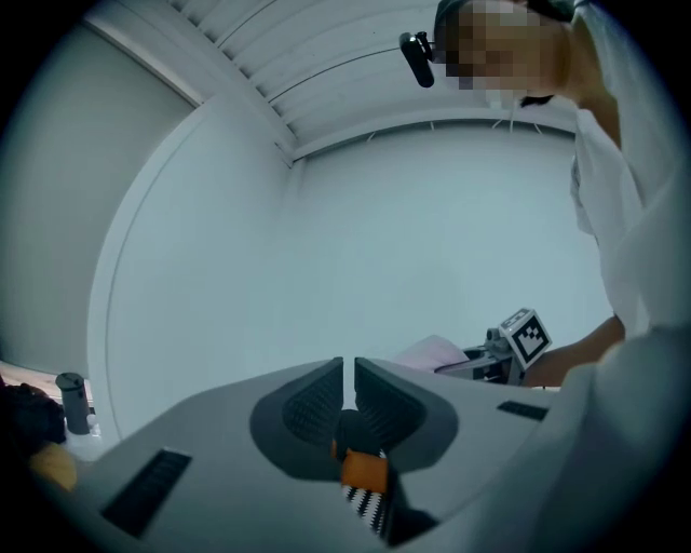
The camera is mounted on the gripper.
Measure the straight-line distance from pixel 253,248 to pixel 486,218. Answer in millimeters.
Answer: approximately 1477 millimeters
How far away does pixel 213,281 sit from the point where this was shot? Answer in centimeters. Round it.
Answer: approximately 78 centimeters
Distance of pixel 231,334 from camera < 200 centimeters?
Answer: yes
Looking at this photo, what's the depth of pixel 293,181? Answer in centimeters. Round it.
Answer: approximately 133 centimeters
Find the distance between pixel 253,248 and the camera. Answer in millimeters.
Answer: approximately 1046 millimeters
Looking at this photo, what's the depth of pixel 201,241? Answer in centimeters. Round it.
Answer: approximately 72 centimeters
